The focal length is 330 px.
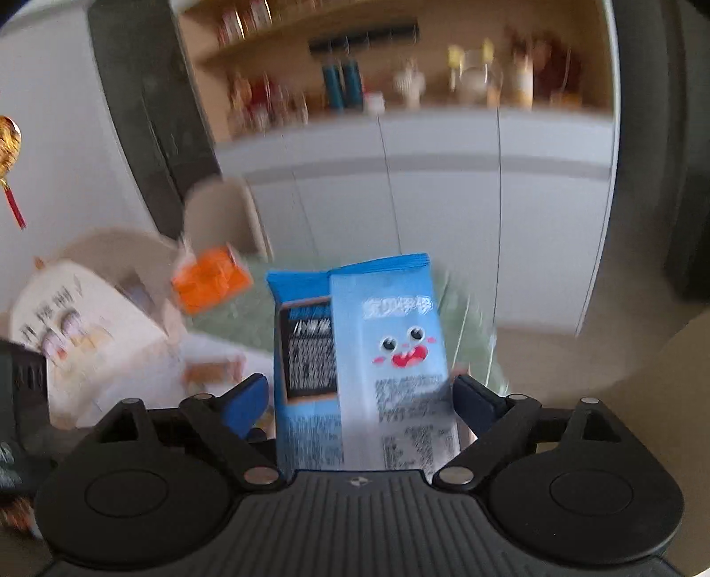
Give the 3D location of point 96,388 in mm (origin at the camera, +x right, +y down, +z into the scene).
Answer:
(-487, 164, 458)

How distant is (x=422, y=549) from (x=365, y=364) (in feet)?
0.31

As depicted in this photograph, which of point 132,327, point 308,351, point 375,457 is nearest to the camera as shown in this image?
point 375,457

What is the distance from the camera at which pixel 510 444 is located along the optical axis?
6.5cm

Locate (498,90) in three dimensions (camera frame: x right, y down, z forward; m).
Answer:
(0.490, -0.731, 0.911)

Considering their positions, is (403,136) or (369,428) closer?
(369,428)

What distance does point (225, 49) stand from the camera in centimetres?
108.2

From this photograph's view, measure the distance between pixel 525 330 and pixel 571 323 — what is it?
0.748 ft

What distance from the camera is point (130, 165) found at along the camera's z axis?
5.383ft

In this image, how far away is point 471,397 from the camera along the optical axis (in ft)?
0.36

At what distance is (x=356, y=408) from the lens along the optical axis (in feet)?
0.40

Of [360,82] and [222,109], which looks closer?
[360,82]

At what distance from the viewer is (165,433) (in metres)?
0.07

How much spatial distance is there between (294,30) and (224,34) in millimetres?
432

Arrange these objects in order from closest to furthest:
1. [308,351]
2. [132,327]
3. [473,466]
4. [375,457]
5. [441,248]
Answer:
[473,466], [375,457], [308,351], [132,327], [441,248]

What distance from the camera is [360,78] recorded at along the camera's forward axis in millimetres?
1081

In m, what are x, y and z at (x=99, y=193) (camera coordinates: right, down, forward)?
(-1.596, -0.653, 1.496)

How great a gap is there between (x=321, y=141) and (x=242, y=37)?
0.65 metres

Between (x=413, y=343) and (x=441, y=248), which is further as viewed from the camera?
(x=441, y=248)

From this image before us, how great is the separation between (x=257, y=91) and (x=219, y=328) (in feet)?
4.29

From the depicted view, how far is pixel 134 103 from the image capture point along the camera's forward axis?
1354 mm

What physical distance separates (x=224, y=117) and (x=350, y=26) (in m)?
0.74

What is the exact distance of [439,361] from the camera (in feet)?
0.45
